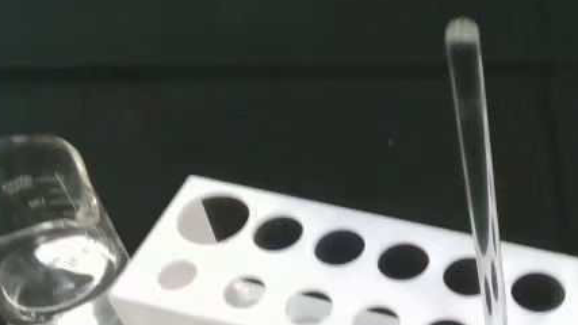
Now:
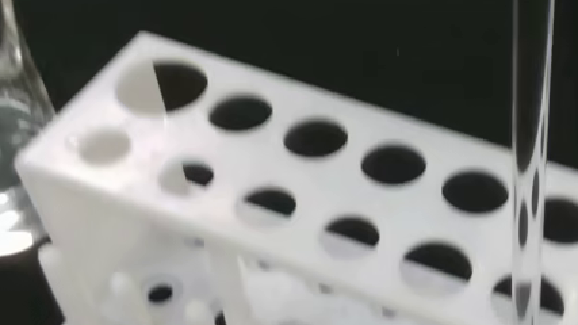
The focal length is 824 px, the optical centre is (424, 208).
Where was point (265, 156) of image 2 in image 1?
[303, 267]
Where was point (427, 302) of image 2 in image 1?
out of view
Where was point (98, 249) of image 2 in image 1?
out of view
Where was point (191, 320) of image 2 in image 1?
out of view
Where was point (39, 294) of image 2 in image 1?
out of view
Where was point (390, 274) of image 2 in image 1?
out of view
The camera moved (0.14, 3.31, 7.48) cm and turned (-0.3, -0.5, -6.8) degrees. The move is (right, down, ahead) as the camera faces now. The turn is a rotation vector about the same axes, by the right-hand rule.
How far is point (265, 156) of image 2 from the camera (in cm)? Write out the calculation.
Same point in image 1: (303, 267)
Lens distortion: small
Without the rotation = (303, 267) rotated by (0.3, 0.5, 6.8) degrees = (304, 248)
Parallax in y = 248 − 156 = 92 px
Pixels from centre = 248 − 208 = 40 px
Depth = (focal length × move down − pixels from centre × move ahead) ÷ parallax = (824 × 3.31 − 40 × 7.48) ÷ 92 = (2727.44 − 299.2) ÷ 92 = 2428.24 ÷ 92 = 26.4 cm
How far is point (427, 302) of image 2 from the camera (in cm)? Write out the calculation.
Same point in image 1: out of view, so can't triangulate
Depth ≈ 23.6 cm
